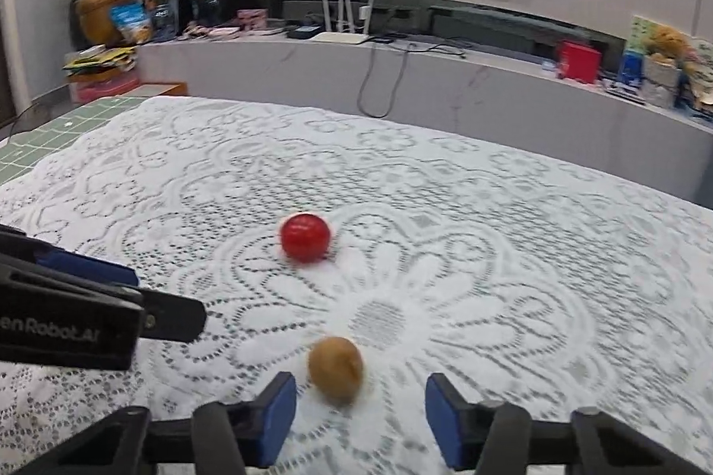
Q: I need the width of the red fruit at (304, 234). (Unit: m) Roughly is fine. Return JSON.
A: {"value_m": 0.03}
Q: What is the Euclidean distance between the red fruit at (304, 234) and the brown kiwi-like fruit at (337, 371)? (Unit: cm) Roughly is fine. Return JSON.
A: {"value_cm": 11}
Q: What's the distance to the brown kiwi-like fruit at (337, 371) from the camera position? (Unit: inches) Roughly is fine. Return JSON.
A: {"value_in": 8}
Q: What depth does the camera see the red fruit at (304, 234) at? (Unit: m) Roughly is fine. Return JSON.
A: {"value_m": 0.27}
